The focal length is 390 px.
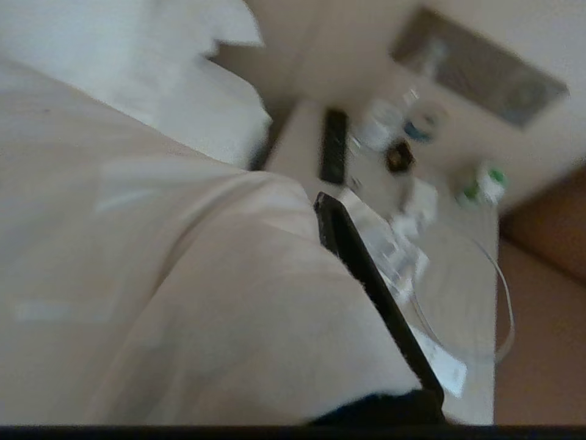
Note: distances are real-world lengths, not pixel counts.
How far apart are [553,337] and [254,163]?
659mm

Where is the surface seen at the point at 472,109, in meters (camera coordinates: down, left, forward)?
(-0.197, -0.318, 0.706)

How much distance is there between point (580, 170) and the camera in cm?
72.1

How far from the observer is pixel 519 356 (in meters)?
0.70

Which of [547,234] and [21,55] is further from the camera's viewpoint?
[547,234]

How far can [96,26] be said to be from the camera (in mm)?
400

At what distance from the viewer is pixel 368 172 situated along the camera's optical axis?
743 millimetres

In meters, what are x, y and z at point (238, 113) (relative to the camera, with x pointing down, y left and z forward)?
(-0.166, 0.085, 0.610)

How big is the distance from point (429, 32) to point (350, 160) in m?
0.24

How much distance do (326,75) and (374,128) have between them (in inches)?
5.83

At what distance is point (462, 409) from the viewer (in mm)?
561

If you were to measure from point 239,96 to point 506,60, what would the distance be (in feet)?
1.41

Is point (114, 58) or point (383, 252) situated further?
point (383, 252)

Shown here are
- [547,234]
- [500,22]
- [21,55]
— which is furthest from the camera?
[547,234]

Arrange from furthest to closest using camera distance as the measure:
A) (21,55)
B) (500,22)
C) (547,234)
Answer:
(547,234), (500,22), (21,55)

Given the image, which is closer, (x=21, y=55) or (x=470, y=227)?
(x=21, y=55)

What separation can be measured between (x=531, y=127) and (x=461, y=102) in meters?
0.13

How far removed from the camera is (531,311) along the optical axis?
77.4 centimetres

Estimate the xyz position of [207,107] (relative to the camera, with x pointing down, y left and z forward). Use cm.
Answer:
(-16.6, 12.7, 57.6)

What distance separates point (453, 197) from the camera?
0.79 metres

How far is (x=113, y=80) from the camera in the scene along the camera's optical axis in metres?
0.43

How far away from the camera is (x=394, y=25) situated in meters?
0.64
